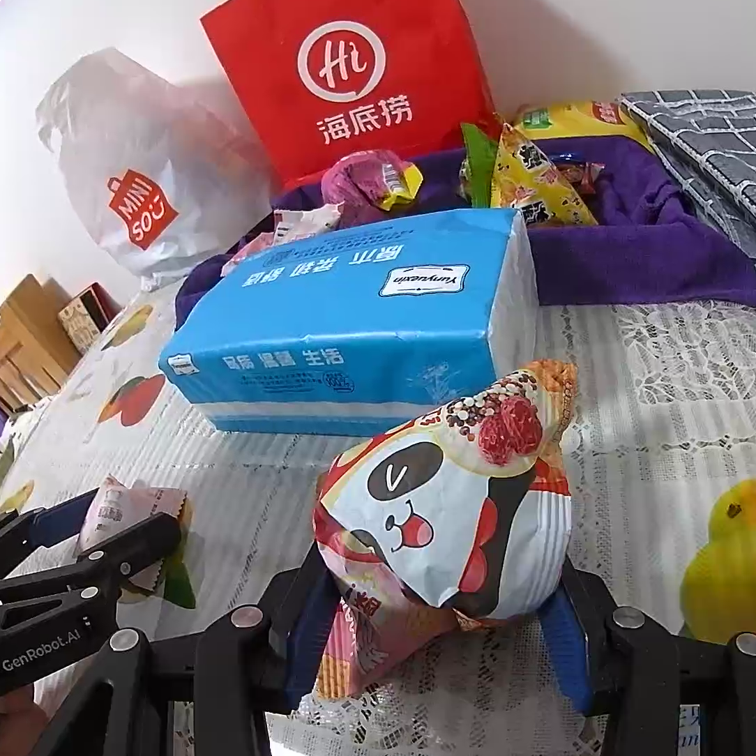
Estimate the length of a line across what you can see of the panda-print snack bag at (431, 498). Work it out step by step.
Physical size: about 4.8 cm
Edges: (398, 426), (491, 625)
Size in pixels = sqrt((491 - 398)^2 + (625 - 426)^2) = 220 px
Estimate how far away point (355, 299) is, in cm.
13.3
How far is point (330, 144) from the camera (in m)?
0.345
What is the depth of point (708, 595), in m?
0.096
